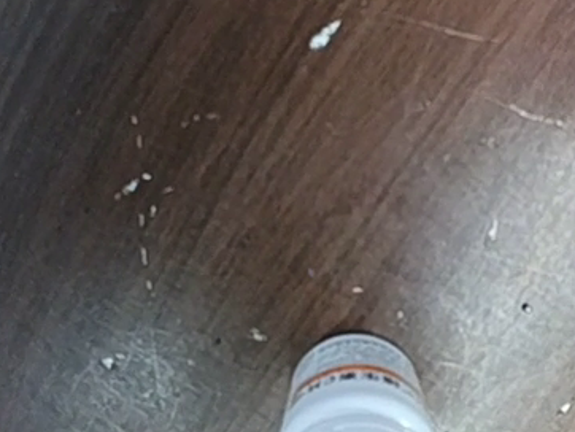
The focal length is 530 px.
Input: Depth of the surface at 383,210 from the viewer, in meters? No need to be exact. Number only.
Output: 0.13
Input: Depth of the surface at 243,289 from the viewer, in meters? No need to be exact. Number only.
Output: 0.13
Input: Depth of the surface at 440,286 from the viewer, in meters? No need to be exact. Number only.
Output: 0.13
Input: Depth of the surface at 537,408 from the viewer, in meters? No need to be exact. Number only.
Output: 0.13
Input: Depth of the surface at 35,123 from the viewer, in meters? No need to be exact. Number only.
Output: 0.14
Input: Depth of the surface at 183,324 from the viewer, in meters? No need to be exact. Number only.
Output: 0.14
